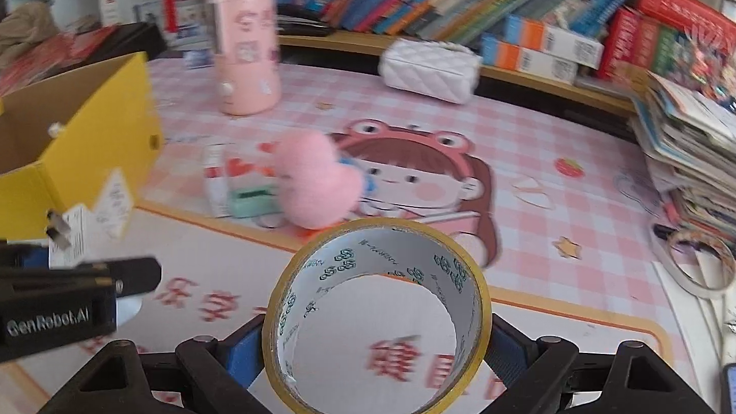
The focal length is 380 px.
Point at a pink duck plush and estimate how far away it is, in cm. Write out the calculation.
Position in the image: (319, 188)
Endpoints: (281, 207), (337, 154)
Span in pixels = sqrt((337 - 281)**2 + (207 - 154)**2) = 77 px
True span ~ 5.4 cm
Distance from the camera = focal length * true span / span in pixels = 380 * 5.4 / 77 = 26.6 cm
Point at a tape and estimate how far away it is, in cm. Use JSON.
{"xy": [393, 247], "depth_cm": 14.8}
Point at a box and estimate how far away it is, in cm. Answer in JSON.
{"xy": [554, 40], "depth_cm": 44.4}
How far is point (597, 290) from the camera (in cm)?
26.0
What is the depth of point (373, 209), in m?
0.315
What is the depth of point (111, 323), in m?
0.110
